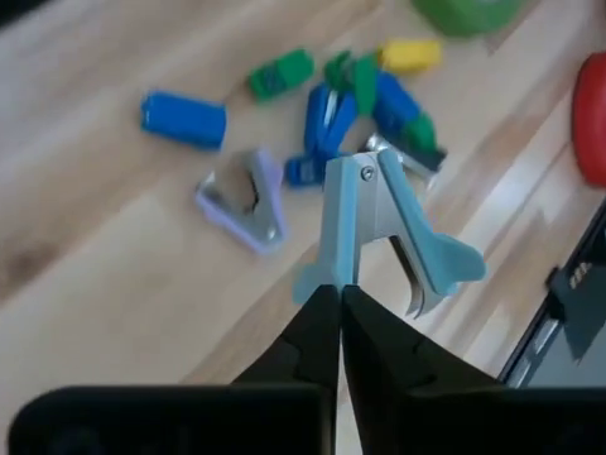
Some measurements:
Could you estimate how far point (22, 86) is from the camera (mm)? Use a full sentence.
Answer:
From the viewpoint of this photo, point (22, 86) is 174 millimeters away.
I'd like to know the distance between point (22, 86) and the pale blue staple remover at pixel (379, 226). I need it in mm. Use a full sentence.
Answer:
Point (22, 86) and the pale blue staple remover at pixel (379, 226) sit about 162 millimeters from each other.
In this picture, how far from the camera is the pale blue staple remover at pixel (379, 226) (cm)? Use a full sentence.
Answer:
Seen from the camera, the pale blue staple remover at pixel (379, 226) lies at a depth of 13.3 centimeters.
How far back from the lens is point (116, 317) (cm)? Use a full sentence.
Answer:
From the viewpoint of this photo, point (116, 317) is 20.0 centimeters away.
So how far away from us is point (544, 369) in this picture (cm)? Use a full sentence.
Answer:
Measured from the camera, point (544, 369) is 41.5 centimeters away.
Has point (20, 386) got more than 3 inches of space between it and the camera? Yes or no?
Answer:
Yes
